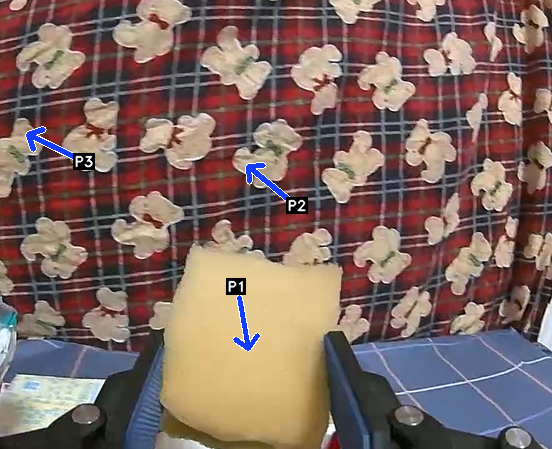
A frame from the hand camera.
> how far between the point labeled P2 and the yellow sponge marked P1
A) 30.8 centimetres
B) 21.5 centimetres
A) 30.8 centimetres
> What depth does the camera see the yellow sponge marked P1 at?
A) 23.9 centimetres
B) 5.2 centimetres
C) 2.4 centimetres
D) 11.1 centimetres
D) 11.1 centimetres
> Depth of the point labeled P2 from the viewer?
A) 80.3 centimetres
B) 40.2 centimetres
B) 40.2 centimetres
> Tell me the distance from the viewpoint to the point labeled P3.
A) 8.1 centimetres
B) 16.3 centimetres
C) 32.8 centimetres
C) 32.8 centimetres
